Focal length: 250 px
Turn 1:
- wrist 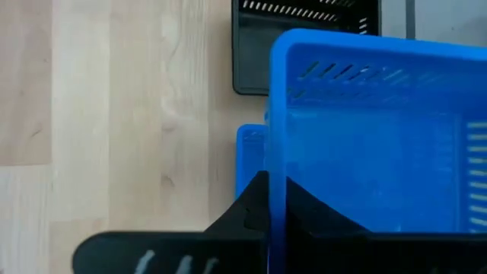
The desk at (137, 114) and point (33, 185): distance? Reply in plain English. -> About 10.5 cm, straight-line.
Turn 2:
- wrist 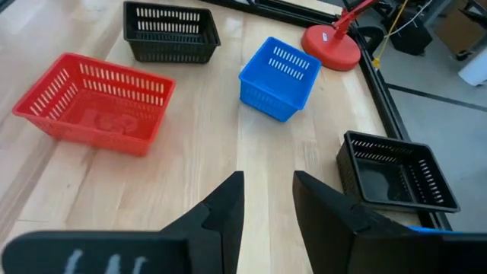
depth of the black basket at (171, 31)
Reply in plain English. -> Depth: 48.6 cm.
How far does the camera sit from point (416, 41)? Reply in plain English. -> Estimated at 269.3 cm.
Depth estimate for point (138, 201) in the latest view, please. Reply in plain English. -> The depth is 29.6 cm.
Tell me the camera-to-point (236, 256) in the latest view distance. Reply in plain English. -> Estimated at 8.1 cm.
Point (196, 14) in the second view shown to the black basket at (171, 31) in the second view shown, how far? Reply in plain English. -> Estimated: 5.8 cm.
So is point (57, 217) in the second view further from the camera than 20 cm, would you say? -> Yes.
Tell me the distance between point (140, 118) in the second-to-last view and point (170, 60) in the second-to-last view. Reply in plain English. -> Straight line: 6.5 cm.
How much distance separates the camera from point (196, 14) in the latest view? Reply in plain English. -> Estimated at 48.0 cm.
